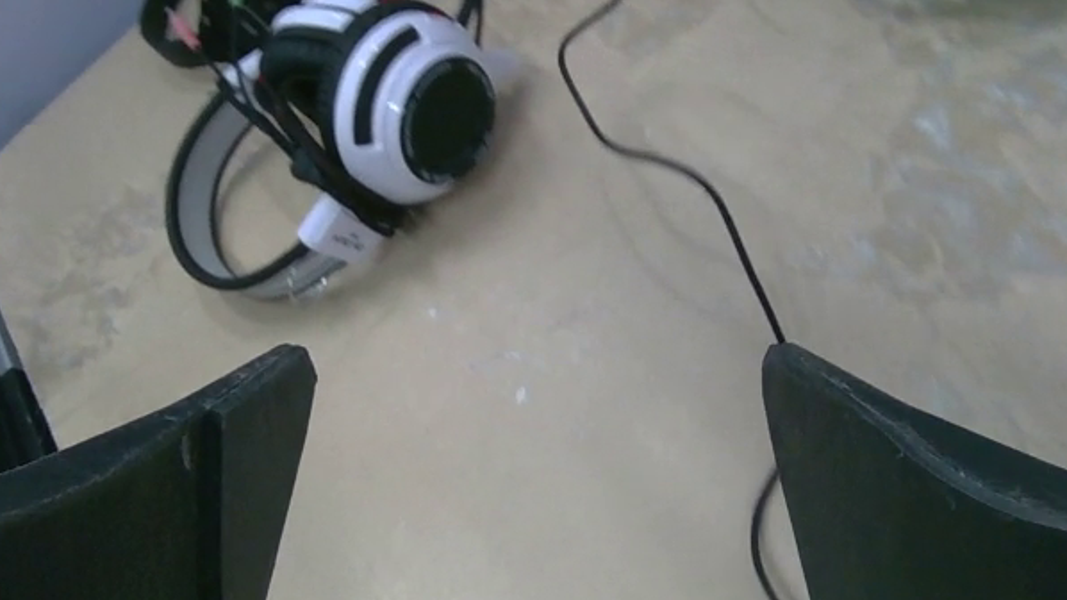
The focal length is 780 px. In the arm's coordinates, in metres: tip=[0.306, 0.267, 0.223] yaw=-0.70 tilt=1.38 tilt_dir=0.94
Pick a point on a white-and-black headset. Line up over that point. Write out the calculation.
White-and-black headset: pixel (386, 72)
Where the gripper would land: (712, 529)
Gap right in the image ≈ -0.118 m
Gap up in the image ≈ 0.201 m
Image right, in the arm's axes = (cos(yaw), sin(yaw)) = (cos(-0.70), sin(-0.70)) = (0.765, -0.644)
Image up, in the arm's axes = (-sin(yaw), cos(yaw)) = (0.644, 0.765)
Move = gap right · image right + gap up · image up = -0.118 · (0.765, -0.644) + 0.201 · (0.644, 0.765) = (0.039, 0.230) m
New position = tip + move = (0.306, 0.267) + (0.039, 0.230) = (0.345, 0.497) m
Length of the move = √(0.039² + 0.230²) = 0.233 m
Lined up to begin with (within 0.02 m)? 0.233 ≥ 0.02, so no
